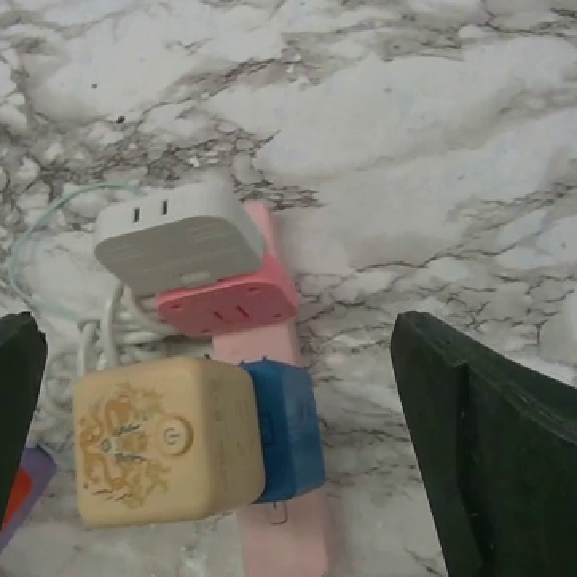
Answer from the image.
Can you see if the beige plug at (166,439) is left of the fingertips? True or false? True
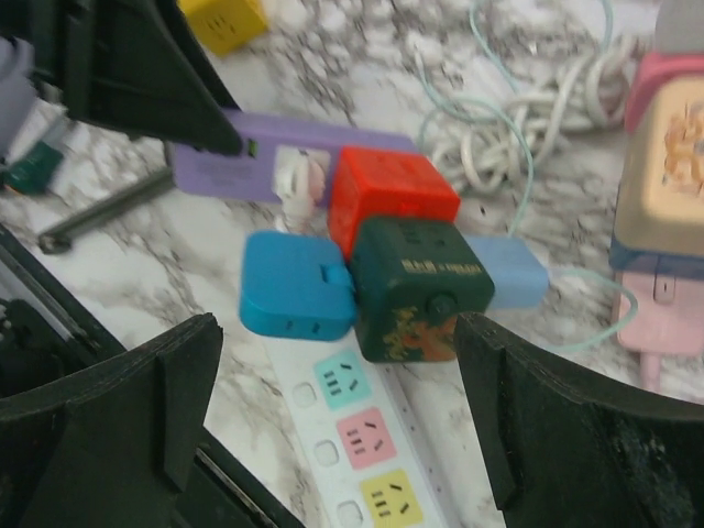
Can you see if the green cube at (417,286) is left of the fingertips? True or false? False
